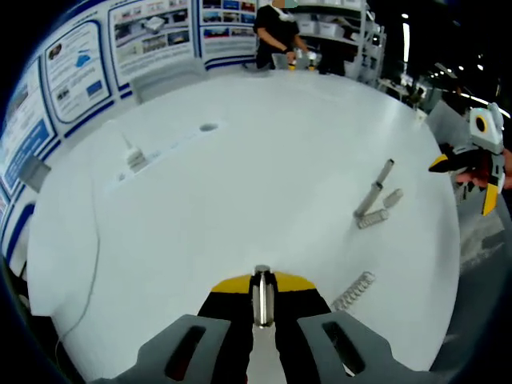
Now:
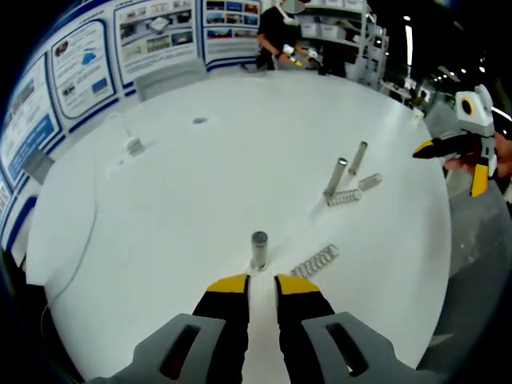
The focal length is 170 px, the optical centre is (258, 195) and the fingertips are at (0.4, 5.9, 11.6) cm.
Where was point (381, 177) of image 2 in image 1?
[401, 192]
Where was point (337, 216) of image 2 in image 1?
[367, 238]
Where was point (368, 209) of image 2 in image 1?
[393, 227]
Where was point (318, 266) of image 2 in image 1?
[356, 294]
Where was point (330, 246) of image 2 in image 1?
[365, 273]
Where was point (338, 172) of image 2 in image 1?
[373, 196]
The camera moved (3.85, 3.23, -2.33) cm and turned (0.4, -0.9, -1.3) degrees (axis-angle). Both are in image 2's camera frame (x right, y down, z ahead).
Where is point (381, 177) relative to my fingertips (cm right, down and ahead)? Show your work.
In image 1: (401, 192)
Lens distortion: too large to triangulate
Depth: about 22.9 cm
Right of the camera: about 20.4 cm
Down from the camera: about -3.1 cm
Offset = (right, down, depth) - fingertips = (20.4, -3.1, 22.9) - (0.4, 5.9, 11.6) = (20.0, -9.0, 11.3) cm
Between the fingers? no
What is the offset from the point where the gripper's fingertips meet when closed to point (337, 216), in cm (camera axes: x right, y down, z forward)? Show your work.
In image 1: (367, 238)
Lens distortion: too large to triangulate
Depth: about 19.3 cm
Right of the camera: about 9.7 cm
Down from the camera: about 2.5 cm
Offset = (right, down, depth) - fingertips = (9.7, 2.5, 19.3) - (0.4, 5.9, 11.6) = (9.3, -3.4, 7.7) cm
Between the fingers? no
